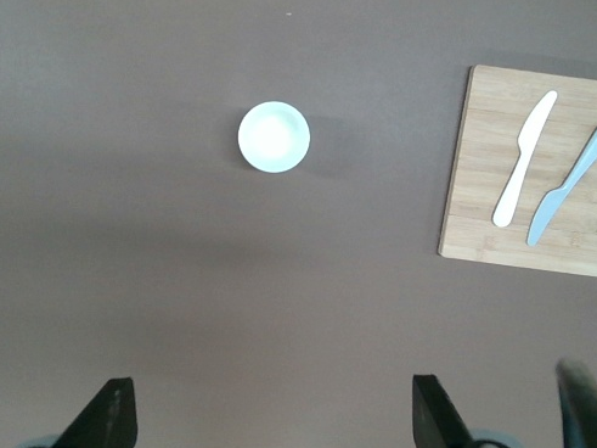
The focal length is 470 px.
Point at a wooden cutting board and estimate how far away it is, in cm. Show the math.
Location: (591, 239)
Edge pixels: (564, 271), (589, 81)
Apparent size = sqrt((589 - 564)**2 + (271 - 81)**2) = 192 px
Physical size ~ 23.8 cm
Distance = focal length * physical size / apparent size = 470 * 23.8 / 192 = 58.3 cm
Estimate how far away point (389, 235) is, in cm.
60.8
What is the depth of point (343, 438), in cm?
65.6
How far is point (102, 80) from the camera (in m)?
0.579
